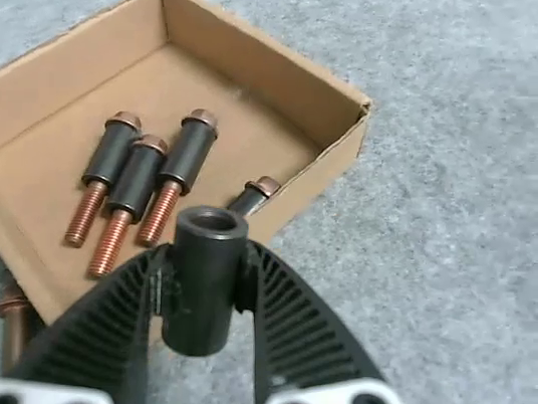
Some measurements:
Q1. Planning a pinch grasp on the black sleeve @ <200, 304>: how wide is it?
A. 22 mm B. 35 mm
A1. A

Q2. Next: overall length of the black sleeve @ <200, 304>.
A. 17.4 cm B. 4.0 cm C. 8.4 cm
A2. B

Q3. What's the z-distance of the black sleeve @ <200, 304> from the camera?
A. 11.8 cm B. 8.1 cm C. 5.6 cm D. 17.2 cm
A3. A

